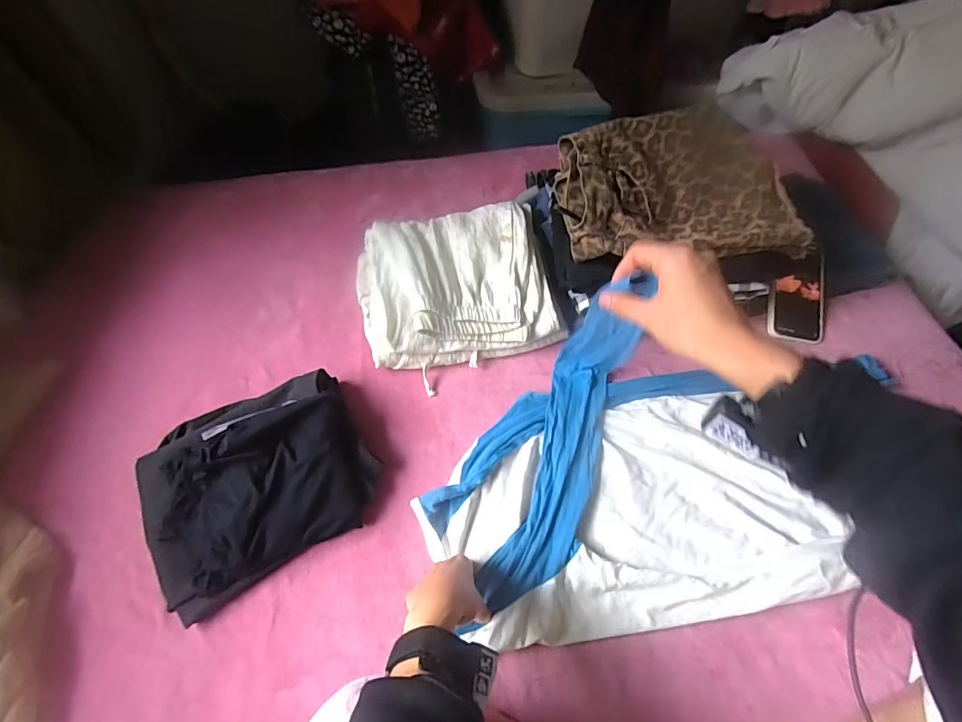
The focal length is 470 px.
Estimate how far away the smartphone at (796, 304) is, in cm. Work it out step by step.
Edges: (813, 254), (813, 344)
True size across the view ≈ 13.7 cm
Size in the image = 344 - 254 = 90 px
Depth = focal length × true size / size in the image = 470 × 13.7 / 90 = 71.5 cm
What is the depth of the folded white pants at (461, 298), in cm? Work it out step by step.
Edges: (363, 324), (545, 268)
True size across the view ≈ 28.3 cm
Size in the image = √((545 - 363)² + (324 - 268)²) = 190 px
Depth = focal length × true size / size in the image = 470 × 28.3 / 190 = 70.0 cm
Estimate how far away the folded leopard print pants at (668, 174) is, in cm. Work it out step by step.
Edges: (554, 193), (786, 189)
True size across the view ≈ 31.5 cm
Size in the image = √((786 - 554)² + (193 - 189)²) = 232 px
Depth = focal length × true size / size in the image = 470 × 31.5 / 232 = 63.8 cm
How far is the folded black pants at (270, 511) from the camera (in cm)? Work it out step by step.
Edges: (146, 544), (361, 437)
True size across the view ≈ 28.8 cm
Size in the image = √((361 - 146)² + (544 - 437)²) = 240 px
Depth = focal length × true size / size in the image = 470 × 28.8 / 240 = 56.4 cm
